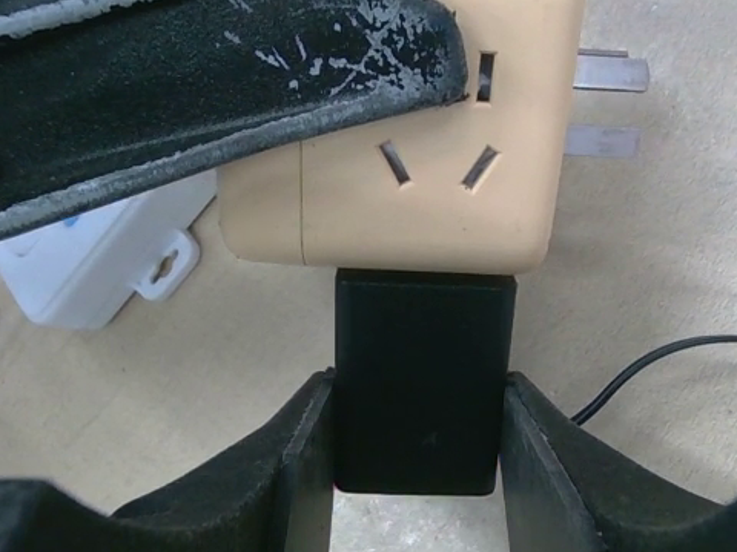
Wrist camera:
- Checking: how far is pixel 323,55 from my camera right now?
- 92 millimetres
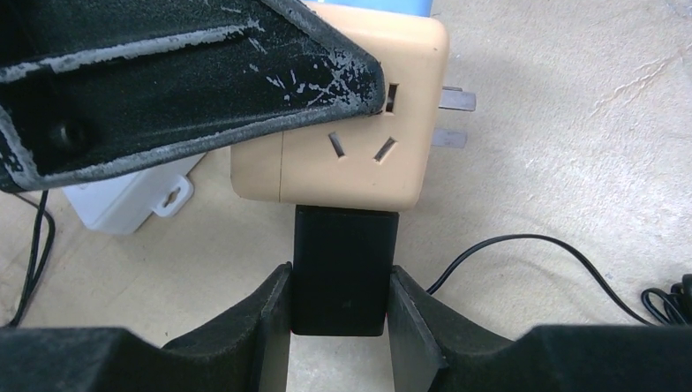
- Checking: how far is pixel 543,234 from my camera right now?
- 169 millimetres
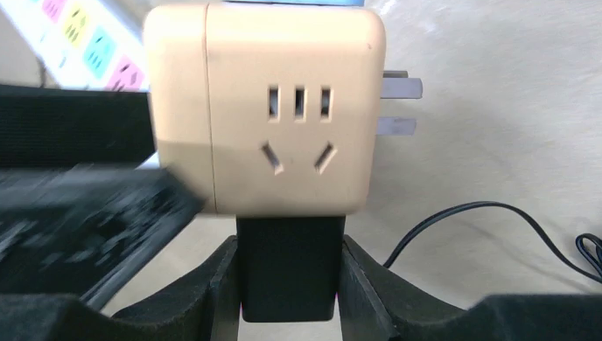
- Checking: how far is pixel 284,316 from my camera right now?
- 130 millimetres
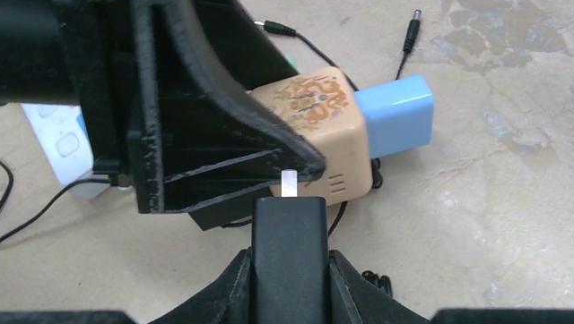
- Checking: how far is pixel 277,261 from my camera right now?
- 122 millimetres
